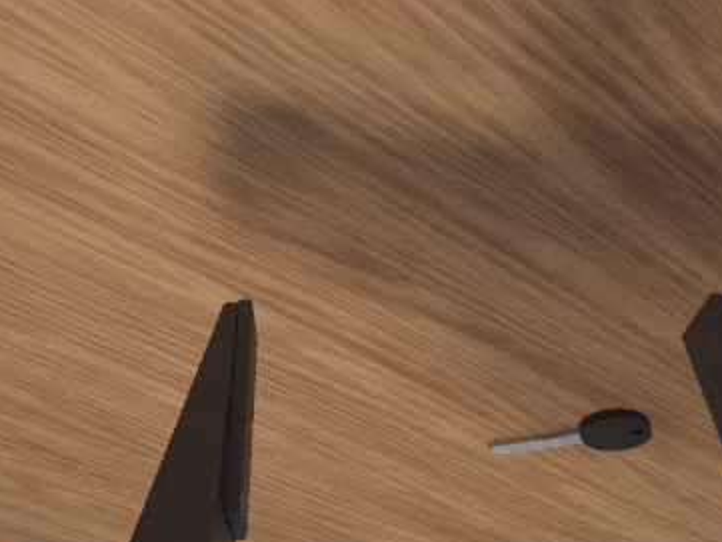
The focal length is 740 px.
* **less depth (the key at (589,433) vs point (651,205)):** Point (651,205).
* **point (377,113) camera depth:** 0.152m.
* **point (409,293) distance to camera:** 0.198m.
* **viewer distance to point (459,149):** 0.159m.
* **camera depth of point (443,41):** 0.138m.
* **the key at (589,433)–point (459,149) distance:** 0.125m.
